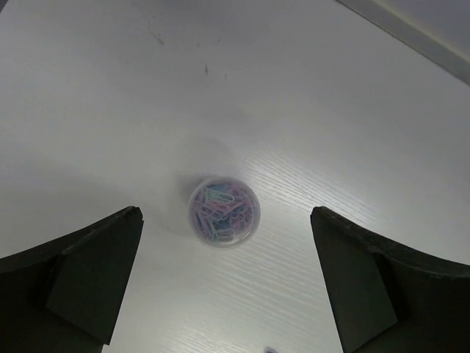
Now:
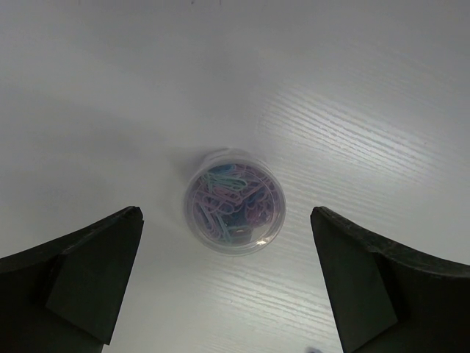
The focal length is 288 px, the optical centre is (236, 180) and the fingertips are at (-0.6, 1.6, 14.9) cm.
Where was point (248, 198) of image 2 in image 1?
[233, 210]
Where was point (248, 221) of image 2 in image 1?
[232, 227]
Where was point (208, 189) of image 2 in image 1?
[205, 201]
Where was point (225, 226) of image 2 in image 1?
[214, 229]
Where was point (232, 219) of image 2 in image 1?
[219, 225]
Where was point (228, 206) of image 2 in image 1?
[218, 215]
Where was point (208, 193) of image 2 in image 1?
[204, 204]
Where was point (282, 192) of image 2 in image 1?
[259, 207]
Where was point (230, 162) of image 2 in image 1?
[224, 181]
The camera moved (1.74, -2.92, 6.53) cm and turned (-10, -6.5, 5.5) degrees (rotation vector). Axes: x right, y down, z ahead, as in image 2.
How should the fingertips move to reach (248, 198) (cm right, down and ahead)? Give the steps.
In image 1: (233, 210)
Lens distortion: small
Corrected for the turn = (233, 210) rotated by (10, 6.5, -5.5) degrees = (266, 158)
Disparity in y = 158 − 198 = -40 px
Pixels from centre = 158 − 180 = -22 px
Depth = (focal length × move down − pixels from centre × move ahead) ÷ disparity = (288 × (-2.92) − (-22) × 6.53) ÷ (-40) = (-840.96 − (-143.66)) ÷ (-40) = -697.3 ÷ (-40) = 17.4 cm
Right of the camera = (x − centre x) × depth ÷ focal length = (248 − 236) × 17.4 ÷ 288 = 0.7 cm
Down from the camera = (y − centre y) × depth ÷ focal length = (198 − 180) × 17.4 ÷ 288 = 1.1 cm
Offset = (right, down, depth) − fingertips = (0.7, 1.1, 17.4) − (-0.6, 1.6, 14.9) = (1.3, -0.5, 2.5) cm
Would closing now pinch that exact spot? no
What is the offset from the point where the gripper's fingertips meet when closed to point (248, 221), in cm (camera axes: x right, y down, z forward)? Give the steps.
In image 1: (232, 227)
Lens distortion: small
Corrected for the turn = (232, 227) rotated by (10, 6.5, -5.5) degrees = (267, 175)
Disparity in y = 175 − 221 = -46 px
Pixels from centre = 175 − 180 = -5 px
Depth = (focal length × move down − pixels from centre × move ahead) ÷ disparity = (288 × (-2.92) − (-5) × 6.53) ÷ (-46) = (-840.96 − (-32.65)) ÷ (-46) = -808.31 ÷ (-46) = 17.6 cm
Right of the camera = (x − centre x) × depth ÷ focal length = (248 − 236) × 17.6 ÷ 288 = 0.7 cm
Down from the camera = (y − centre y) × depth ÷ focal length = (221 − 180) × 17.6 ÷ 288 = 2.5 cm
Offset = (right, down, depth) − fingertips = (0.7, 2.5, 17.6) − (-0.6, 1.6, 14.9) = (1.3, 0.9, 2.7) cm
Would closing now pinch that exact spot? no
